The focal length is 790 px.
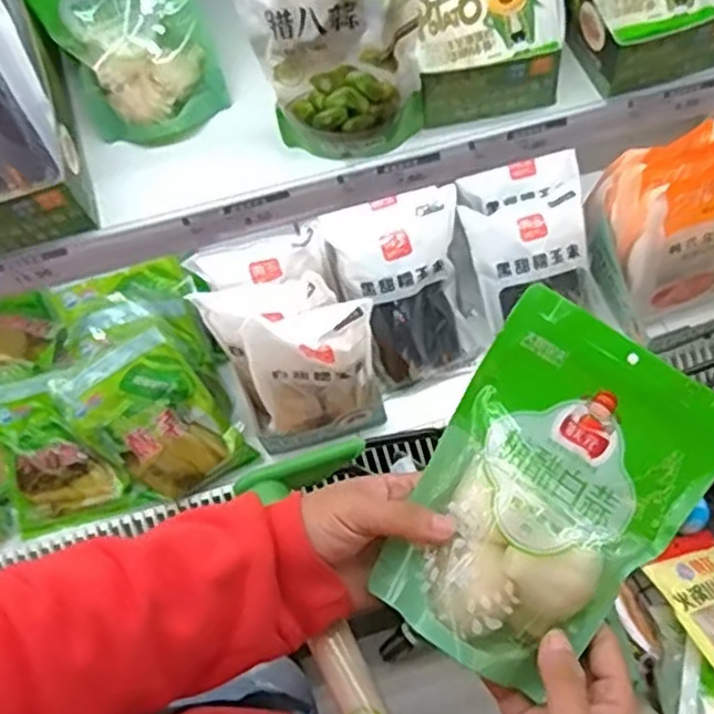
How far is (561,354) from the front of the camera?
45.0cm

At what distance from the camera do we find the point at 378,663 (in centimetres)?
130.3

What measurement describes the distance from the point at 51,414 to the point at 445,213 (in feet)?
1.741

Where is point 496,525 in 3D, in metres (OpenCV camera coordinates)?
(0.078, 0.094, 0.432)

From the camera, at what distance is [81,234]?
2.440 ft

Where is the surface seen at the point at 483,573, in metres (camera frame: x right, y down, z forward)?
(0.070, 0.120, 0.427)

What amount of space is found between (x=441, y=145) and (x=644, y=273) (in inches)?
13.84

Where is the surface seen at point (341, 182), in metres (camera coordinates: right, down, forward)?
(-0.012, -0.163, 0.757)

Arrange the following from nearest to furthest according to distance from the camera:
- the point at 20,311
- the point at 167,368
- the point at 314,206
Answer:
the point at 314,206 → the point at 167,368 → the point at 20,311

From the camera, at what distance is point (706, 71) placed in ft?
2.469

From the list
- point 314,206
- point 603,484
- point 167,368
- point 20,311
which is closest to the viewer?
point 603,484

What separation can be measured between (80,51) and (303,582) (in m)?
0.559

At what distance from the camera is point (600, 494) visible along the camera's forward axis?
0.442 metres

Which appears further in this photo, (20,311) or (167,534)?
(20,311)

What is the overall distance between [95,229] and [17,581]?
405 millimetres

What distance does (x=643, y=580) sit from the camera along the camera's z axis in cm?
91.1

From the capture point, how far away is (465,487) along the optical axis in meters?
0.454

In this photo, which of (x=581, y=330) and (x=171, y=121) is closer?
(x=581, y=330)

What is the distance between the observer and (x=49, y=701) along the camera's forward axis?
39.2 centimetres

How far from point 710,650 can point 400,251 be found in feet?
1.866

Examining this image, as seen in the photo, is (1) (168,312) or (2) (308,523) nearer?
(2) (308,523)

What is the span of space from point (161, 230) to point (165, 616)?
0.422 metres

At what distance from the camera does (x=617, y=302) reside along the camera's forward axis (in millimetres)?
1010
